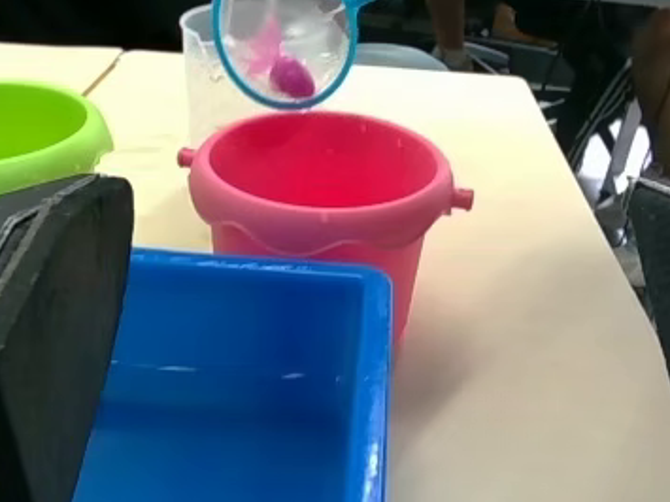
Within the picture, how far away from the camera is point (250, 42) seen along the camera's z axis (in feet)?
1.22

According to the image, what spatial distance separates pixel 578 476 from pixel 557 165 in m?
0.28

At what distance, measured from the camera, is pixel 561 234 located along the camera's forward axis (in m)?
0.43

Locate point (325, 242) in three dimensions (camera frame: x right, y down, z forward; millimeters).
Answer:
(-4, -3, 276)

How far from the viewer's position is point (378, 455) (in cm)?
19.5

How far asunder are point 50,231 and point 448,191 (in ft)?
0.79

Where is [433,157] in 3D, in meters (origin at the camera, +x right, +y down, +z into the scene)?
(0.043, -0.041, 0.321)

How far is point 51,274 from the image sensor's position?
6.8 centimetres

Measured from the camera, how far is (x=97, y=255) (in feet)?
0.27

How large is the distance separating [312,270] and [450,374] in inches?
4.06

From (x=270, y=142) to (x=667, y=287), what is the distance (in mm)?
269

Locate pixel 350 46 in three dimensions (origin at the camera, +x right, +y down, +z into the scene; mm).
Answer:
(7, -102, 367)

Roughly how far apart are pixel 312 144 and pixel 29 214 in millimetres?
280

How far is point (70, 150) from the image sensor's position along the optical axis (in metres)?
0.32

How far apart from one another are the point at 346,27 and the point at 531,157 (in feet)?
0.67

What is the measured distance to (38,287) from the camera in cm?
6.5

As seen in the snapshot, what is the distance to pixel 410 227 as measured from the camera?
11.25 inches

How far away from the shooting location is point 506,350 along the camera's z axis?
345 mm
